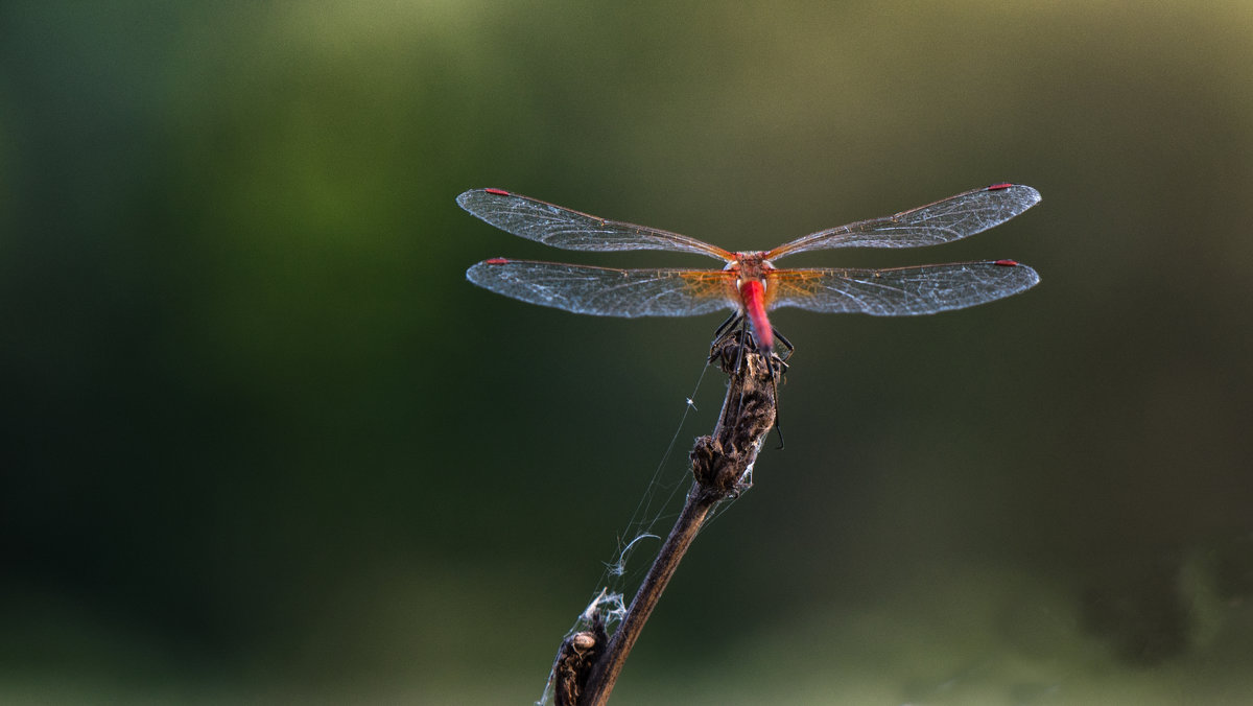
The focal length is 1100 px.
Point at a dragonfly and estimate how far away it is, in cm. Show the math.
Location: (753, 268)
Opposite edges: (468, 274), (1029, 268)
Size in the image = √((1029 − 468)² + (274 − 268)²) = 561 px
True size ≈ 5.6 cm
Depth = focal length × true size / size in the image = 1100 × 5.6 / 561 = 11.0 cm
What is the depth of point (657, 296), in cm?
10.7
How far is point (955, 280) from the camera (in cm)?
11.0
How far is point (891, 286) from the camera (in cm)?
11.0
